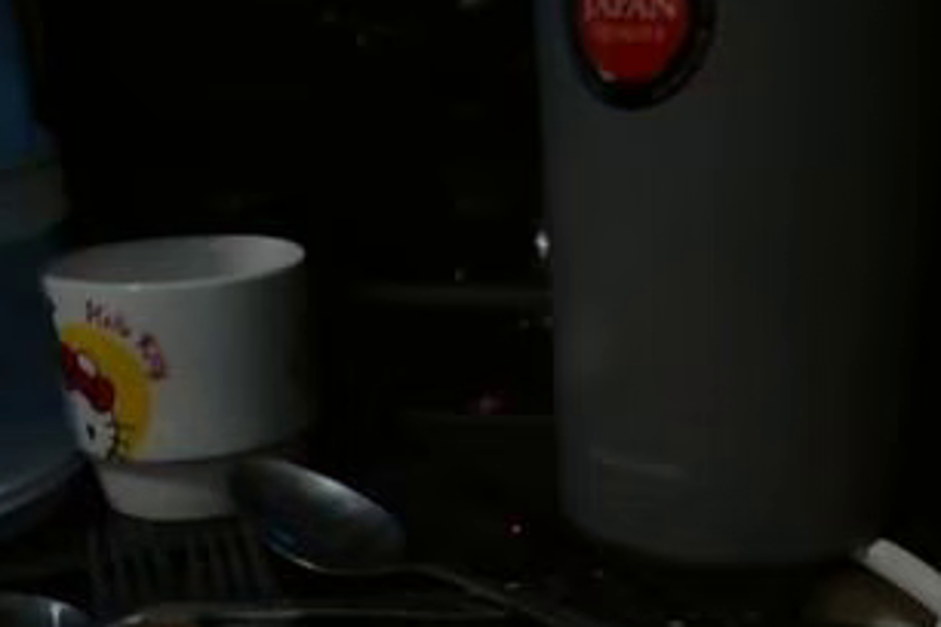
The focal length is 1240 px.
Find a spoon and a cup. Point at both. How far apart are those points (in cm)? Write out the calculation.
Spoon: pixel (318, 520), depth ≈ 38.5 cm
Cup: pixel (176, 327), depth ≈ 37.8 cm
Offset in the image plane ≈ 7.2 cm
Depth offset = 38.5 − 37.8 = 0.7 cm
Distance = √(offset in the image plane² + depth offset²) = √(7.2² + 0.7²) = 7.2 cm
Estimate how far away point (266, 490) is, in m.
0.394
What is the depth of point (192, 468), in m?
0.396
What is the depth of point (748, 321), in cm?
34.2
